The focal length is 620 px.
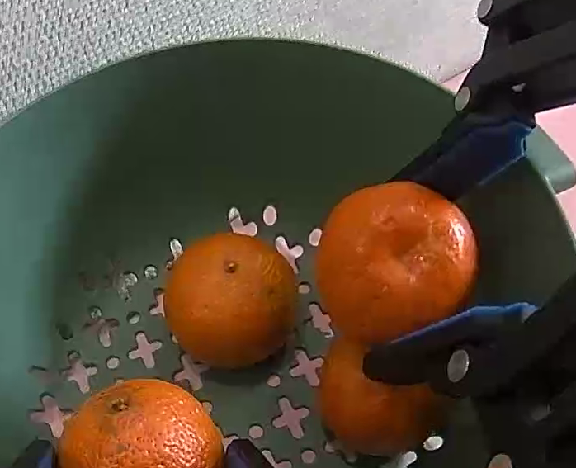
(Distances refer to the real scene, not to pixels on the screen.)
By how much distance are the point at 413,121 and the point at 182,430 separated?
0.13m

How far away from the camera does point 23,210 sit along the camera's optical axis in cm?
20.4

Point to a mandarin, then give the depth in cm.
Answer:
[140,460], 12.3 cm

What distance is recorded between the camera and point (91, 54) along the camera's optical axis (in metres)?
0.21

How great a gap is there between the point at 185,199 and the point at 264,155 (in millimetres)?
36

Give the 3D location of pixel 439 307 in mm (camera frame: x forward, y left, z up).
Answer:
(156, -40, -18)

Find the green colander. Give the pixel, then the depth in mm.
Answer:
[12, 220], 201 mm

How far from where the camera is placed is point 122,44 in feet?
0.70

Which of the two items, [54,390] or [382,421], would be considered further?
[54,390]

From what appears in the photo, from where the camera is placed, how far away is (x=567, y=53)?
0.401 ft

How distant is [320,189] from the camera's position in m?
0.24

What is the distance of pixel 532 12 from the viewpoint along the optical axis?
5.52 inches

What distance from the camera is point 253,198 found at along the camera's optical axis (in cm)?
24.9

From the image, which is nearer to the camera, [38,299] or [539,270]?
[539,270]

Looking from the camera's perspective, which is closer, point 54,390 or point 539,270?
point 539,270

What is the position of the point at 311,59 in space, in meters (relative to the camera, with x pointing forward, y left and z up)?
(0.213, -0.010, 0.062)

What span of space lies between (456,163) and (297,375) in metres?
0.10

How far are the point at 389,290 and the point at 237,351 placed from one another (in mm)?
70

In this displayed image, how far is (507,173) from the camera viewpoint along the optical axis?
0.574 ft
